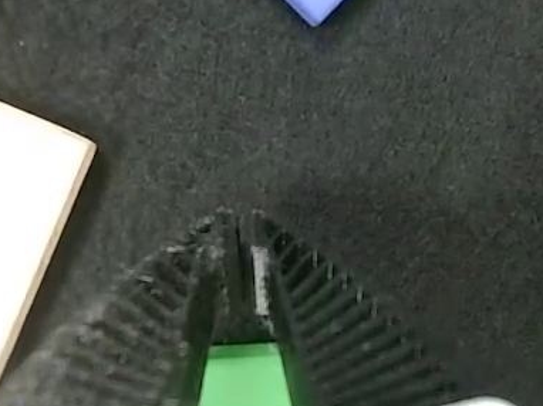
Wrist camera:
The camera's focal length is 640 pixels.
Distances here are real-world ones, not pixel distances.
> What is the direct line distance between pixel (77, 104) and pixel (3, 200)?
~2.4 cm
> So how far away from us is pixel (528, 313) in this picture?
~14.9 cm
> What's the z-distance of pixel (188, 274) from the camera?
~11.1 cm
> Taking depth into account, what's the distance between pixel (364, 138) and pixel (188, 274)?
~5.2 cm
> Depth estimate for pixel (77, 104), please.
~13.5 cm
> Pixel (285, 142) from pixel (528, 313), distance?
~6.8 cm
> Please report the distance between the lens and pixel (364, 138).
~14.1 cm
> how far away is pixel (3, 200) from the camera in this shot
~13.3 cm
